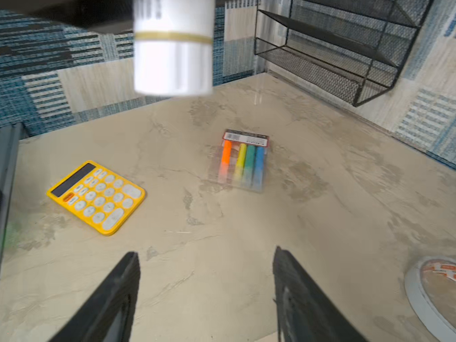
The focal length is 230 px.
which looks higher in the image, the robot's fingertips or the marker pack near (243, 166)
the marker pack near (243, 166)

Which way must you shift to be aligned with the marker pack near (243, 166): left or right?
right

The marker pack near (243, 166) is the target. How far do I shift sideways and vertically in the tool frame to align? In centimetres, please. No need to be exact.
right: 7 cm, down: 14 cm

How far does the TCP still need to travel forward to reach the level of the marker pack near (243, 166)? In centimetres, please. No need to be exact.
about 28 cm

